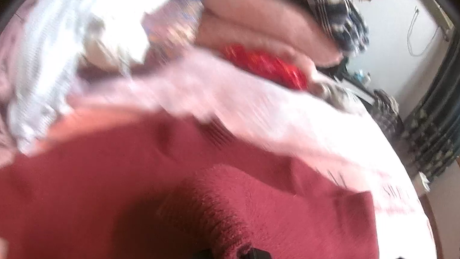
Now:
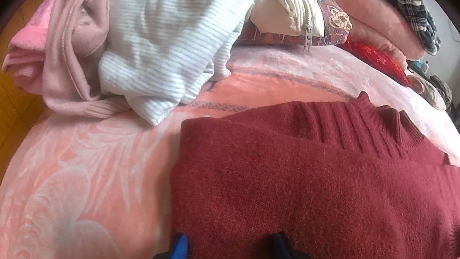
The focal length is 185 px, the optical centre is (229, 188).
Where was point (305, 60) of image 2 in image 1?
[143, 83]
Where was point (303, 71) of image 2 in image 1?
[124, 97]
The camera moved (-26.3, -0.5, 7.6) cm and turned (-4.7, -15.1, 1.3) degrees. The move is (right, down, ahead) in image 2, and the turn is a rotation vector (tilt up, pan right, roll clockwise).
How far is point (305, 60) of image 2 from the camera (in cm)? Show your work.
Match in image 1: (143, 83)
Lens distortion: too large to triangulate
Depth by eye ≈ 28.5 cm
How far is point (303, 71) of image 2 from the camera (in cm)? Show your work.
Match in image 1: (124, 97)
Lens distortion: too large to triangulate
Depth by eye ≈ 25.3 cm
